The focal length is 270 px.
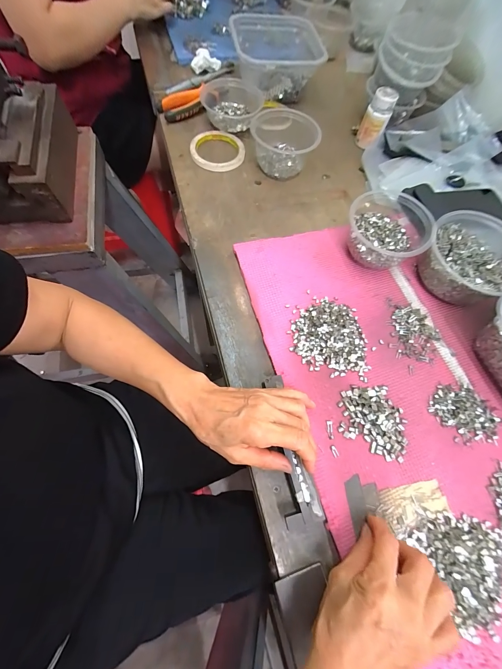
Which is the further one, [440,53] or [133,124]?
[133,124]

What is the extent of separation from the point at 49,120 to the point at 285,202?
396 mm

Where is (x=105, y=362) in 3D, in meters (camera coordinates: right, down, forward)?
(-0.164, 0.032, 0.305)

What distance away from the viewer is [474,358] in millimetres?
366

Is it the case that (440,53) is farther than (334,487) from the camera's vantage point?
Yes

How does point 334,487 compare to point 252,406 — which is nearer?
point 252,406

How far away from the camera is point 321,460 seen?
30.4cm

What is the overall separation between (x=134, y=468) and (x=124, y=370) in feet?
0.613

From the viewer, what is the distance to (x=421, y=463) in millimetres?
310

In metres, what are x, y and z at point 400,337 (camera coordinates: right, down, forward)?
(0.205, 0.004, 0.368)

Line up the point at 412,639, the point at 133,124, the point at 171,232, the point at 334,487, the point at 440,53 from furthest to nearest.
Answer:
the point at 171,232 → the point at 133,124 → the point at 440,53 → the point at 334,487 → the point at 412,639

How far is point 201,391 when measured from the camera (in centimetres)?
28.3

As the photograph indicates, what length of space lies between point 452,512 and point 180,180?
0.587 metres

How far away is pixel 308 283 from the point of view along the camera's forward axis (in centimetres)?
39.5

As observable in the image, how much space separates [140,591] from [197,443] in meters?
0.253

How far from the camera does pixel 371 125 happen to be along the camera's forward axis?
49.8 cm

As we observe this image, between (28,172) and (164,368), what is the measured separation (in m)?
0.357

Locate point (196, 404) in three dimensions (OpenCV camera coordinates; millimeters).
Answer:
(-55, 71, 273)

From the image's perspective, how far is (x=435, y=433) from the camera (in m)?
0.323

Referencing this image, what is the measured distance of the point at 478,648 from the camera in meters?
0.250

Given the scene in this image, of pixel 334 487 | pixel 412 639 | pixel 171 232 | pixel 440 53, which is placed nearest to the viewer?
pixel 412 639

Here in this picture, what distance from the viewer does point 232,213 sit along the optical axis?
1.450 ft

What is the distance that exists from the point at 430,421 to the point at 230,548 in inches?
12.68
